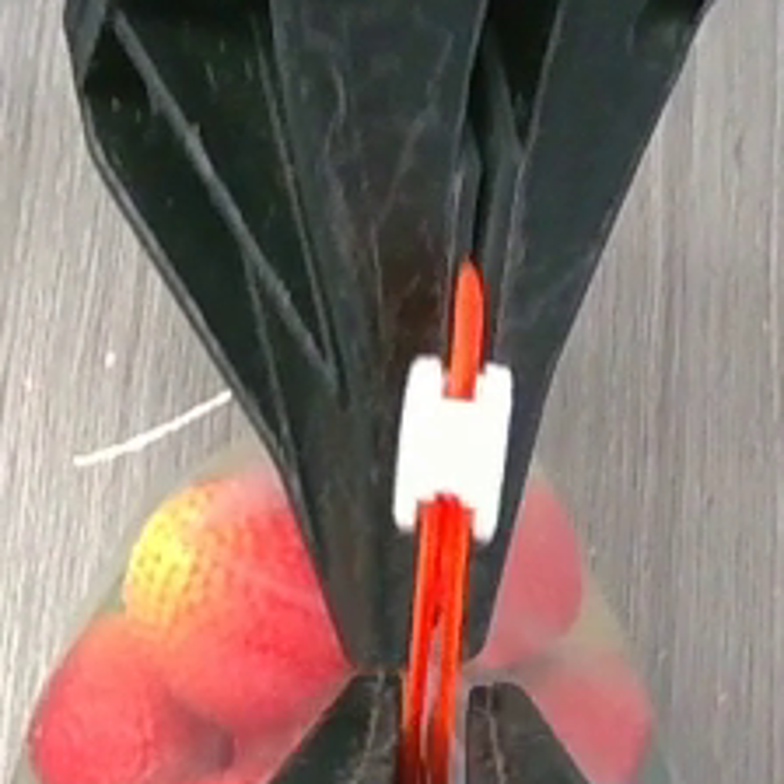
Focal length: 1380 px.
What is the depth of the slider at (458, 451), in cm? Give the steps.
Physical span: about 1.1 cm
Opposite edges: (396, 445), (504, 456)
Apparent span = sqrt((504 - 396)^2 + (456 - 445)^2) = 109 px
Distance from the camera = focal length * physical span / apparent span = 1380 * 1.1 / 109 = 13.9 cm
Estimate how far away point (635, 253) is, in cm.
41.1
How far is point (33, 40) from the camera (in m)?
0.399
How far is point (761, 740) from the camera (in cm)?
39.3
